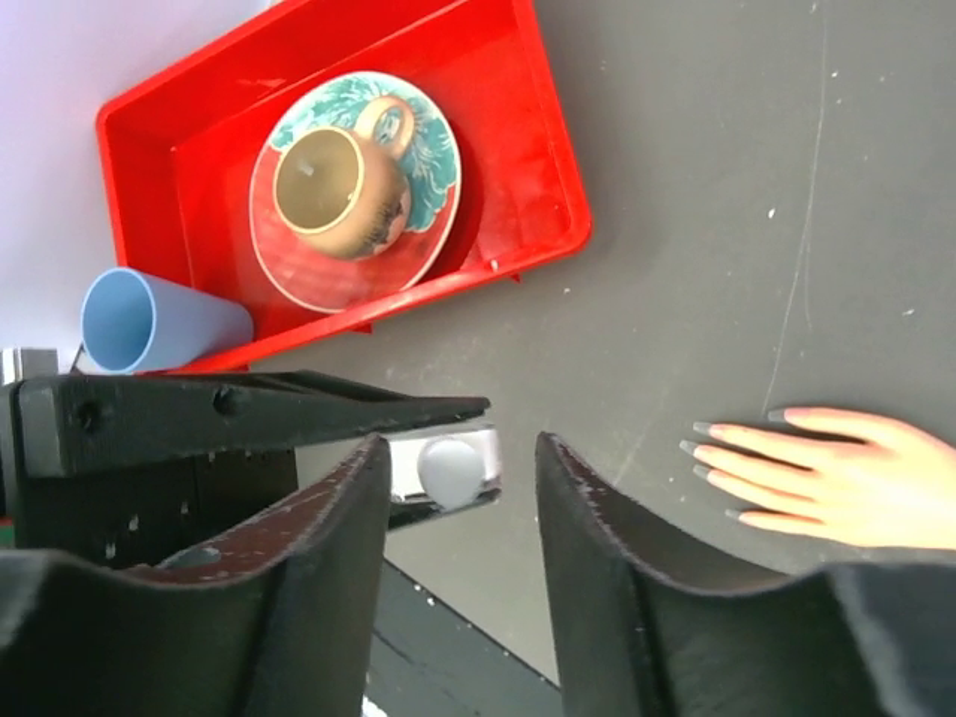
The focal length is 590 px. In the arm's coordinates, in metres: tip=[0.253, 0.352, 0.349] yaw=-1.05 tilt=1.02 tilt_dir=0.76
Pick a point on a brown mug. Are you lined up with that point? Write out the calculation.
Brown mug: at (339, 187)
Going straight down, the gripper lands at: (498, 440)
Gap right in the image ≈ -0.212 m
Gap up in the image ≈ 0.199 m
Image right, in the arm's axes = (cos(yaw), sin(yaw)) = (cos(-1.05), sin(-1.05)) = (0.498, -0.867)
Image up, in the arm's axes = (-sin(yaw), cos(yaw)) = (0.867, 0.498)
Move = gap right · image right + gap up · image up = -0.212 · (0.498, -0.867) + 0.199 · (0.867, 0.498) = (0.067, 0.283) m
New position = tip + move = (0.253, 0.352) + (0.067, 0.283) = (0.320, 0.635) m
Distance to move = √(0.067² + 0.283²) = 0.291 m
Lined up (within 0.02 m)? 0.291 ≥ 0.02, so no
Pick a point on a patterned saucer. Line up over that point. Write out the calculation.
Patterned saucer: at (314, 280)
Going straight down, the gripper lands at: (498, 440)
Gap right in the image ≈ -0.268 m
Gap up in the image ≈ 0.136 m
Image right, in the arm's axes = (cos(yaw), sin(yaw)) = (cos(-1.05), sin(-1.05)) = (0.498, -0.867)
Image up, in the arm's axes = (-sin(yaw), cos(yaw)) = (0.867, 0.498)
Move = gap right · image right + gap up · image up = -0.268 · (0.498, -0.867) + 0.136 · (0.867, 0.498) = (-0.016, 0.300) m
New position = tip + move = (0.253, 0.352) + (-0.016, 0.300) = (0.237, 0.652) m
Distance to move = √((-0.016)² + 0.300²) = 0.300 m
Lined up before moving (within 0.02 m)? 0.300 ≥ 0.02, so no
